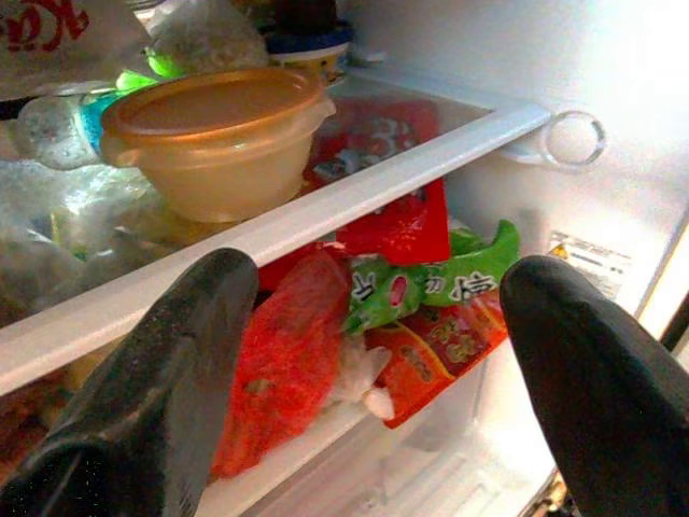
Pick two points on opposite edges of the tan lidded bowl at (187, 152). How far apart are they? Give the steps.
Actual span ≈ 11.1 cm
Edges: (106, 162), (313, 138)
Span in the image = sqrt((313 - 106)^2 + (162 - 138)^2) = 208 px
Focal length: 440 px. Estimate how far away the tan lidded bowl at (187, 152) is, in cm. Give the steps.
Depth = focal length * actual span / span in the image = 440 * 11.1 / 208 = 23.5 cm
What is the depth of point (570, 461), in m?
0.076
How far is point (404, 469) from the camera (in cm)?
54.8
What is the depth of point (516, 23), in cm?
33.9
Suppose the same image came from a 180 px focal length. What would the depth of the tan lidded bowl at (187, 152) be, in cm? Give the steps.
Depth = focal length * actual span / span in the image = 180 * 11.1 / 208 = 9.6 cm
